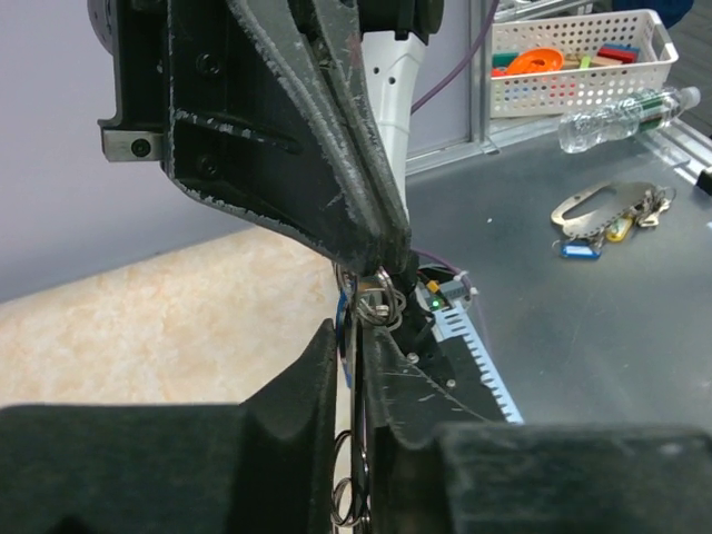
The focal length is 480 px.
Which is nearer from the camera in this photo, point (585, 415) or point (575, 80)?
point (585, 415)

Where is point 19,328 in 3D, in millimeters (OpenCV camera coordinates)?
(-511, 94, 718)

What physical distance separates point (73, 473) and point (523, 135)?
87.3cm

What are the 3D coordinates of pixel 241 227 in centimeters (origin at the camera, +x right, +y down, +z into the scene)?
(-19.5, -6.7, 81.9)

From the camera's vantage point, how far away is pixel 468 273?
24.99 inches

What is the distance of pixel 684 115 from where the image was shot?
78.5cm

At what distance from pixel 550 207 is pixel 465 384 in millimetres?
312

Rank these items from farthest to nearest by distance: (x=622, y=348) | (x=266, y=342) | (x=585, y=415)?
(x=266, y=342) > (x=622, y=348) > (x=585, y=415)

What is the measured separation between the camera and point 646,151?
736 millimetres

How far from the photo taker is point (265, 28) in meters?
0.115

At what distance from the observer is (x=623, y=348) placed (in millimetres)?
522

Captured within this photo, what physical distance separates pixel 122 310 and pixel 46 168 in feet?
0.775

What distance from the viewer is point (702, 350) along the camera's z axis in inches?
19.85

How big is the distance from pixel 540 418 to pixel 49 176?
2.412 ft

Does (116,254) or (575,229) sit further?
(116,254)

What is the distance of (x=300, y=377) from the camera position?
0.322ft

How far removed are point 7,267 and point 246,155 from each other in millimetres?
846

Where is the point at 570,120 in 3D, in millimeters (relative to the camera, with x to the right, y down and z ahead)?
(331, -226, 741)

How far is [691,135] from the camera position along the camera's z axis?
74.4 cm

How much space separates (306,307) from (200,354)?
15.0cm

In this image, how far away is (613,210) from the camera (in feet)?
2.118

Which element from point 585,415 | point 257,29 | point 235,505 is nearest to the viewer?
point 235,505
